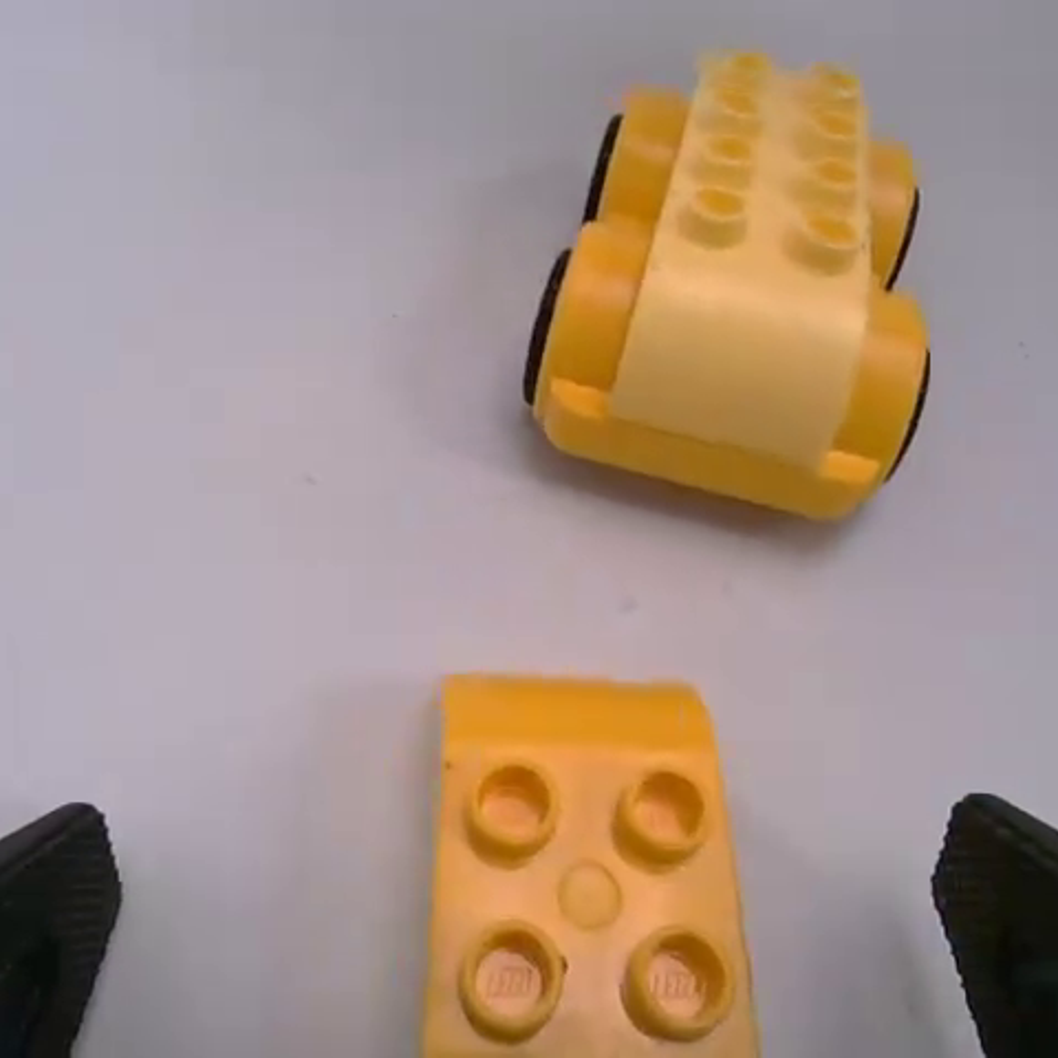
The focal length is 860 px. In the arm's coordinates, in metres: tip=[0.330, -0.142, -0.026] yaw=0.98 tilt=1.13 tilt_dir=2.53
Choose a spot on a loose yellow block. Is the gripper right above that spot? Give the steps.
Loose yellow block: at (587, 959)
Where the gripper would land: (530, 849)
Error right in the picture ≈ 0.005 m
Error up in the picture ≈ -0.012 m
Picture right, in the arm's axes = (cos(yaw), sin(yaw)) = (cos(0.98), sin(0.98)) = (0.557, 0.830)
Picture up, in the arm's axes = (-sin(yaw), cos(yaw)) = (-0.830, 0.557)
Move = error right * picture right + error up * picture up = 0.005 * (0.557, 0.830) + (-0.012) * (-0.830, 0.557) = (0.013, -0.003) m
New position = tip + move = (0.330, -0.142) + (0.013, -0.003) = (0.343, -0.145) m
Length of the move = sqrt(0.013^2 + (-0.003)^2) = 0.013 m
Lined up (within 0.02 m)? 0.013 < 0.02, so yes
